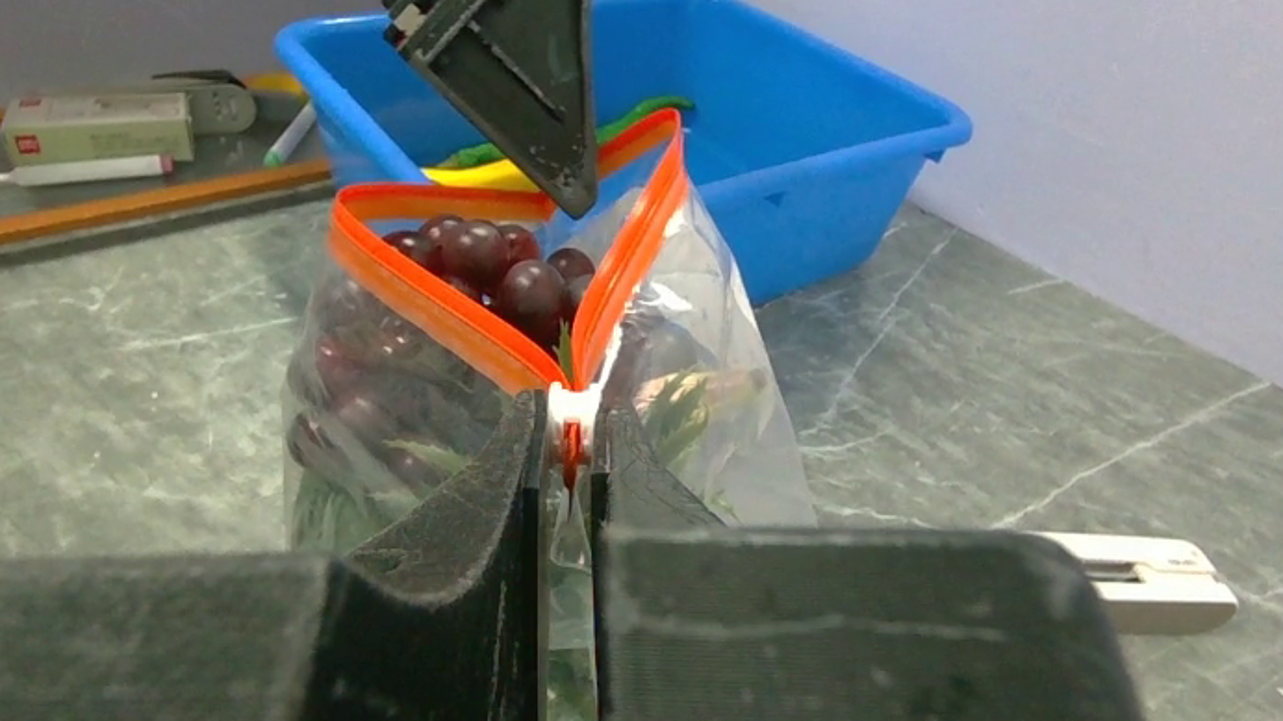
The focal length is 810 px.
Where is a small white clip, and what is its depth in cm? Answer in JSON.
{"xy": [1163, 592], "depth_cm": 37.1}
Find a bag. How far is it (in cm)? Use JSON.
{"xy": [410, 369], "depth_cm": 19.8}
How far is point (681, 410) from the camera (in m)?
0.183
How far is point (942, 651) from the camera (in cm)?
3.2
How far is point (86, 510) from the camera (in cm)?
36.8
